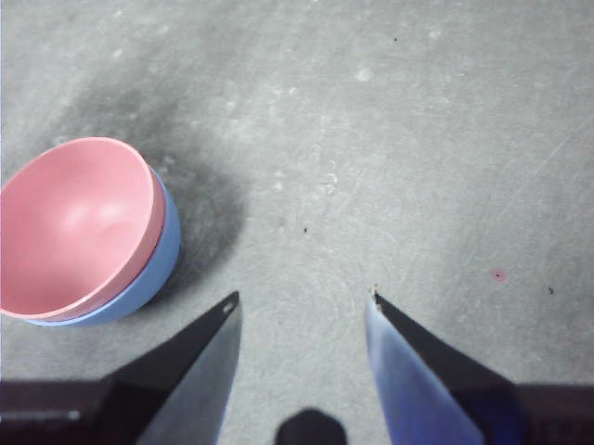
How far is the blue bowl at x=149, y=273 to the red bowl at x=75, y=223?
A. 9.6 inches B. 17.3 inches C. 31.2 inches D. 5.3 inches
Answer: D
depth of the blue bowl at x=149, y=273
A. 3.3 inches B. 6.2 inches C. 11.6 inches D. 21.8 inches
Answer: C
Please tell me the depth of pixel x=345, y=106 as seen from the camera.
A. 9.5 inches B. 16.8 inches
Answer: B
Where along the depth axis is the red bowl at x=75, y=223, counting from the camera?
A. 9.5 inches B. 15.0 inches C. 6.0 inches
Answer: B
